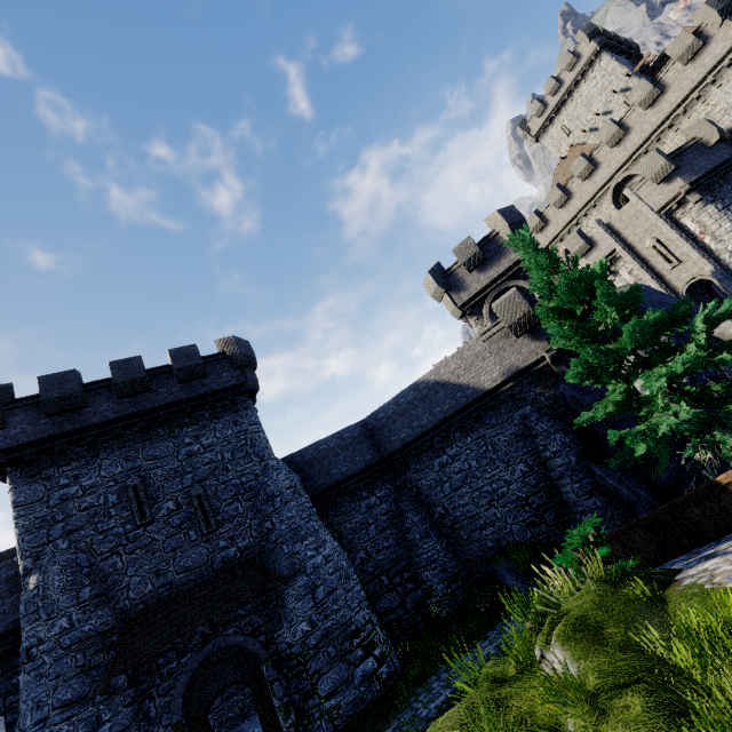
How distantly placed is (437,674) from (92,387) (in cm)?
1820

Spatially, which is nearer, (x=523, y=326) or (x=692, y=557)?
(x=692, y=557)

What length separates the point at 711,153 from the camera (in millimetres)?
24516

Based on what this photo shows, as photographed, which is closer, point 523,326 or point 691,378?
point 691,378

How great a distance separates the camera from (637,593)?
18.9ft

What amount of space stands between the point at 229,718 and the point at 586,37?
65513 millimetres

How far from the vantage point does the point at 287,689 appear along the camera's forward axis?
45.4 feet

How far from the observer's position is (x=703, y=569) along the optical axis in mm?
6500

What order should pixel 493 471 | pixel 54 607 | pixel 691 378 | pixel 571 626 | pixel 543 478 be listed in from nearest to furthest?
1. pixel 571 626
2. pixel 691 378
3. pixel 54 607
4. pixel 543 478
5. pixel 493 471

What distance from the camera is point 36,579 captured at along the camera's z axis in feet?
42.1

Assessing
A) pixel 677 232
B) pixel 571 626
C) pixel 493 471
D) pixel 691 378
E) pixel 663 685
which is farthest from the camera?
pixel 677 232

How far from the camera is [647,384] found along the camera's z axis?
9.42 m

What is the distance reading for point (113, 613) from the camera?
13234 millimetres

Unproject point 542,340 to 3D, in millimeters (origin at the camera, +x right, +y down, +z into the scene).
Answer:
(8095, -1179, 16766)

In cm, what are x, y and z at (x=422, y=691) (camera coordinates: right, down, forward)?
(189, 1086, 1221)

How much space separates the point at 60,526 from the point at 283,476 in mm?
8598

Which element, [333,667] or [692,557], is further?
[333,667]

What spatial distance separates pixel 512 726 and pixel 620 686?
149 centimetres

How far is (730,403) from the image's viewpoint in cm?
1128

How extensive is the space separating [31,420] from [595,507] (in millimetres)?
23146

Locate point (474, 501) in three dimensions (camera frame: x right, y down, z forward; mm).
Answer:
(5477, 6868, 18547)

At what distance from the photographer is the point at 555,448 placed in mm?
15961

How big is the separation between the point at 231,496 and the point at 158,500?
2937mm
